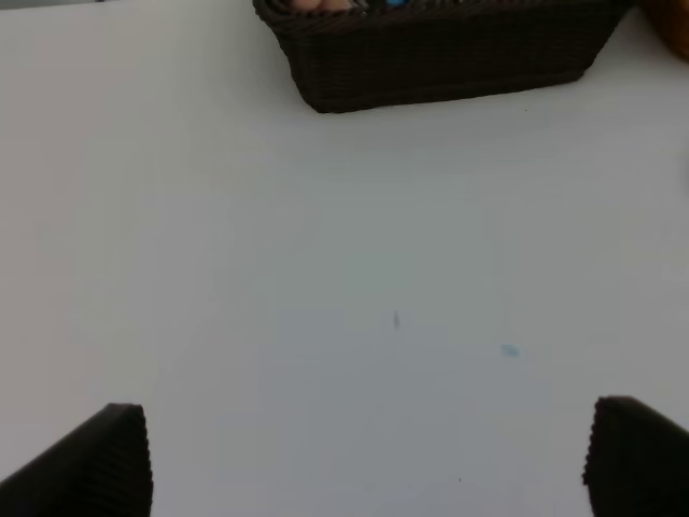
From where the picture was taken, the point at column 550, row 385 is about 14.3in away.
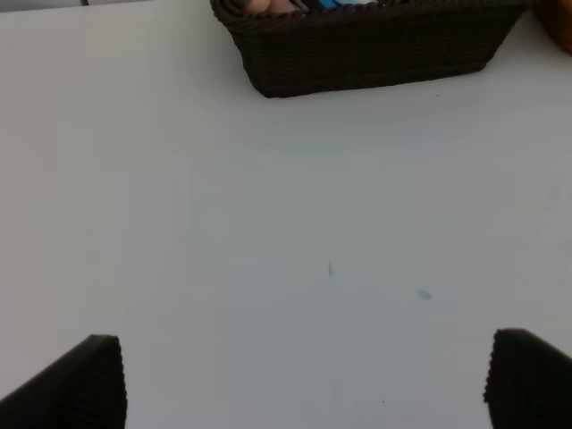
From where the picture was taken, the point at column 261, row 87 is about 18.3in away.
